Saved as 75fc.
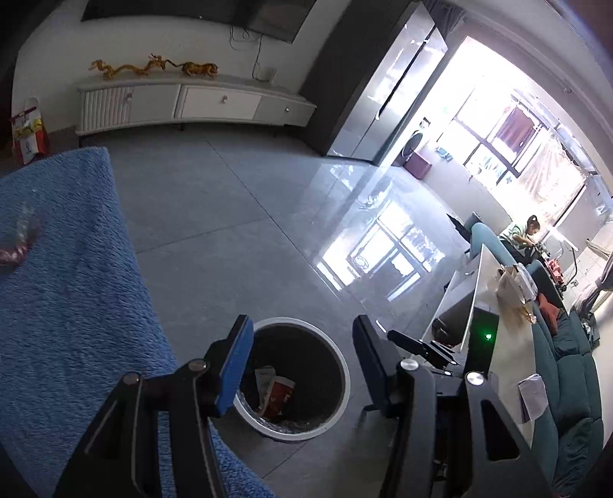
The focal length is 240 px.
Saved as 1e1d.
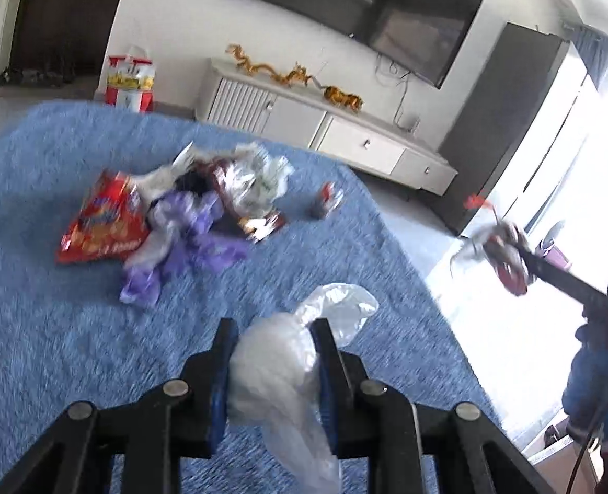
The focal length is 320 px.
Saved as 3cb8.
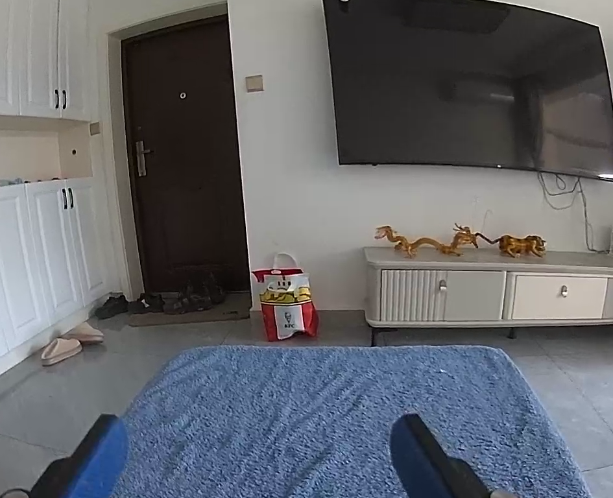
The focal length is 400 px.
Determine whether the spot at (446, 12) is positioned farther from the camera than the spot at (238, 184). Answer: nope
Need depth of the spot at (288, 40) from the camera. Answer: about 6.0 feet
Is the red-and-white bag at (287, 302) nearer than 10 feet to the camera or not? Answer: yep
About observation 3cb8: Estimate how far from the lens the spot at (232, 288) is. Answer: about 8.7 feet
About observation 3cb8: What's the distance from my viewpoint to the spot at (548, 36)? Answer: about 5.3 feet
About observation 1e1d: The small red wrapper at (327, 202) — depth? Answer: about 1.4 feet
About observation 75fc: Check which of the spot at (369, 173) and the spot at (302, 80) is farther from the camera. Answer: the spot at (369, 173)
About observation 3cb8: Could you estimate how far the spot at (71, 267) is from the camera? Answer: about 7.1 feet
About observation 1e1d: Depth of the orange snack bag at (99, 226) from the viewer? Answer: about 0.7 feet
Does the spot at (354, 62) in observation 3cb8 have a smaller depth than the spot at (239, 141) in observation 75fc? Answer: nope
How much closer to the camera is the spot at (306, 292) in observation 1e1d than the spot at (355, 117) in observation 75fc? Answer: 4.5 feet
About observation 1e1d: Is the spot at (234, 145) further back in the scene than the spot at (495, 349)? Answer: nope
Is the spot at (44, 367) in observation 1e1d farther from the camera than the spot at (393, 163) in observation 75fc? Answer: nope
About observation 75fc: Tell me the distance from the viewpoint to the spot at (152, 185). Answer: about 2.9 feet
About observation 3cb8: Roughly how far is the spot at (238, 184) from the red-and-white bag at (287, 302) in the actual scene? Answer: about 3.6 feet
